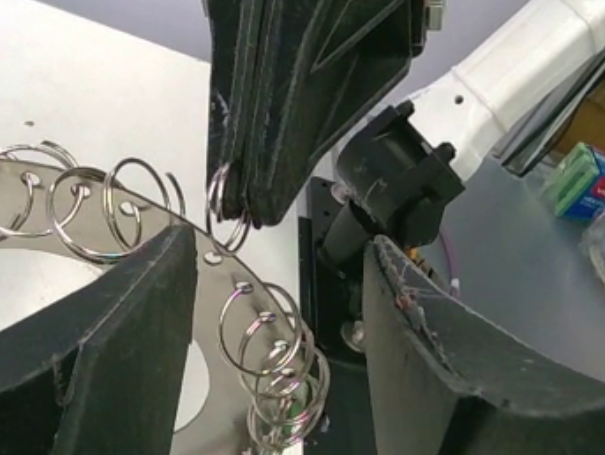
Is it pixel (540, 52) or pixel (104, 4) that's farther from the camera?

Pixel (104, 4)

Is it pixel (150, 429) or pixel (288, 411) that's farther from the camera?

Pixel (288, 411)

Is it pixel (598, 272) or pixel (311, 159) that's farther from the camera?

Pixel (598, 272)

